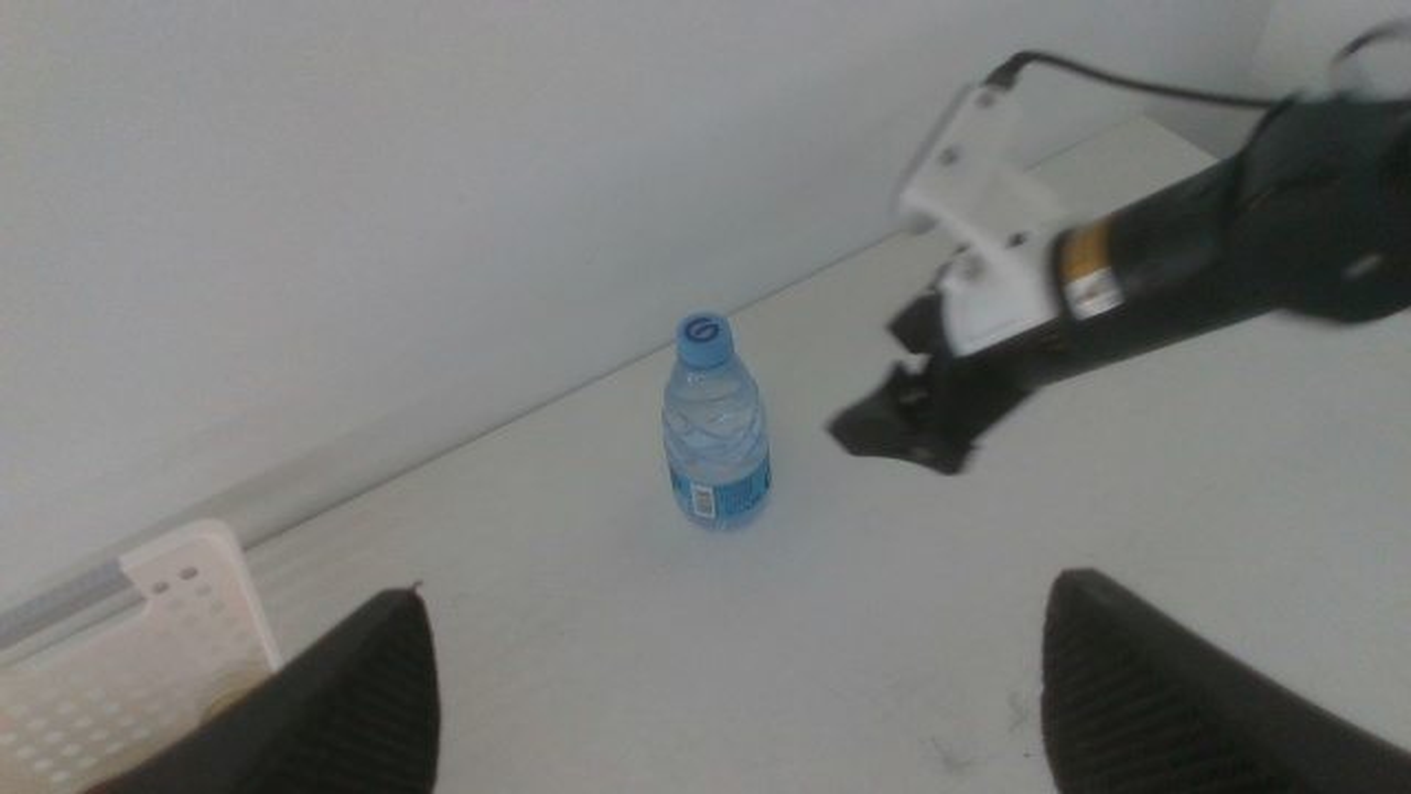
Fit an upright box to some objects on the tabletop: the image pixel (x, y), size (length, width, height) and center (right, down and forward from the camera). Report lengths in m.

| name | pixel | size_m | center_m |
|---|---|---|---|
| clear plastic water bottle | [713, 411] | [0.059, 0.044, 0.167] | [0.007, 0.026, 0.600] |

